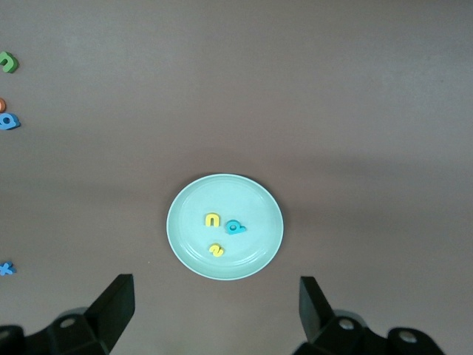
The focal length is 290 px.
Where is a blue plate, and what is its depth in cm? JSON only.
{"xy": [240, 201], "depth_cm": 49.1}
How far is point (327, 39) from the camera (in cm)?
42.2
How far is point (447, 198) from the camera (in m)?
0.486
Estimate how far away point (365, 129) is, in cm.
45.7
